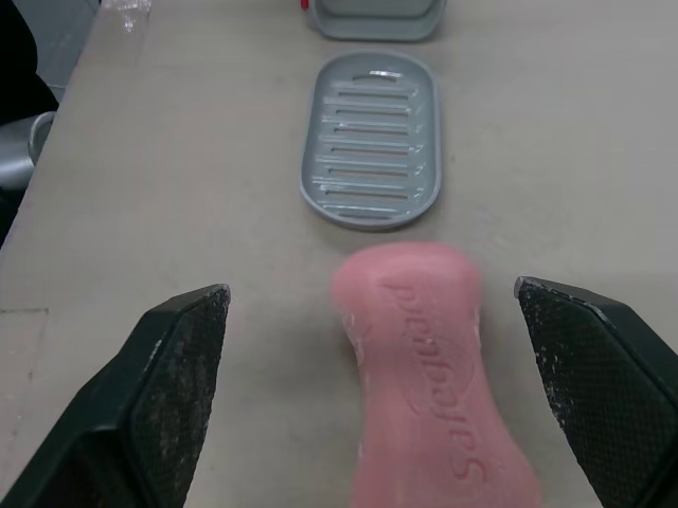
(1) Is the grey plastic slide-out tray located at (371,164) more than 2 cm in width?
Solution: Yes
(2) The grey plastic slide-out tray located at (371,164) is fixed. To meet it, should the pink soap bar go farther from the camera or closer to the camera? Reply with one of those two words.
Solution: Farther
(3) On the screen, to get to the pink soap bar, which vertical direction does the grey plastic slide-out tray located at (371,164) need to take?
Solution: Down
